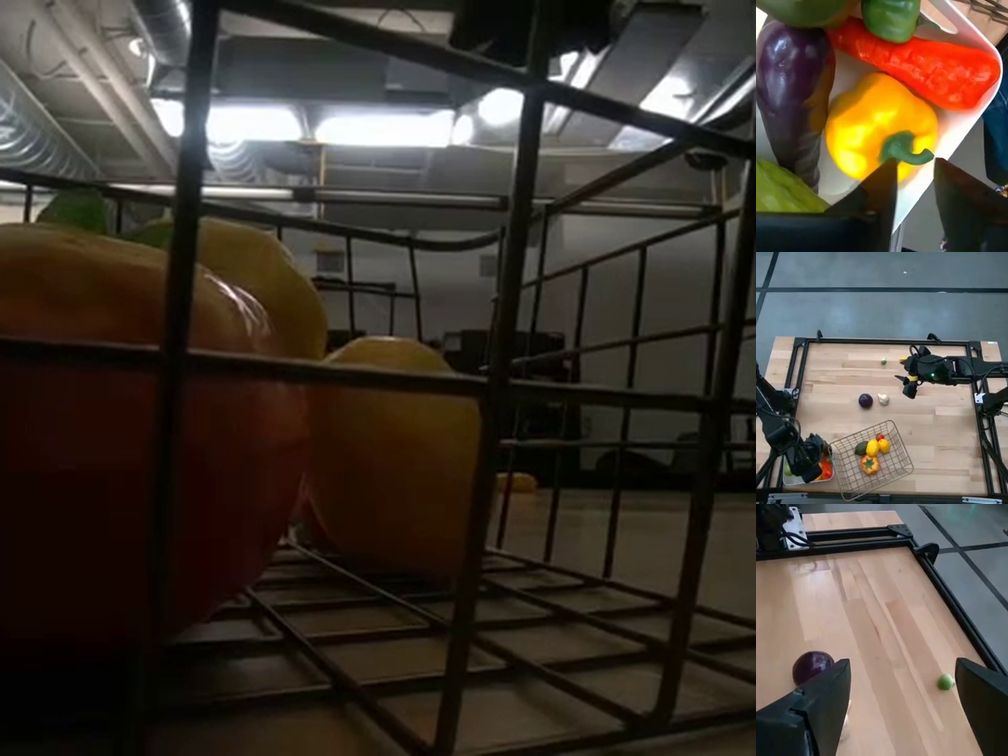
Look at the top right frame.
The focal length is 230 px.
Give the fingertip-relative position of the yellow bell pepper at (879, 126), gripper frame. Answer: The yellow bell pepper at (879, 126) is 15mm to the left, 11mm up and 31mm forward.
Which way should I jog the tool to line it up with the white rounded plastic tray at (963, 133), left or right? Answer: I'd say right.
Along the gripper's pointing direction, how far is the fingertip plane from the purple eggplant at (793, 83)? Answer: About 20mm.
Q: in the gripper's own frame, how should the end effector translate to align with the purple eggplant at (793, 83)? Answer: Move 58mm to the left and 37mm up.
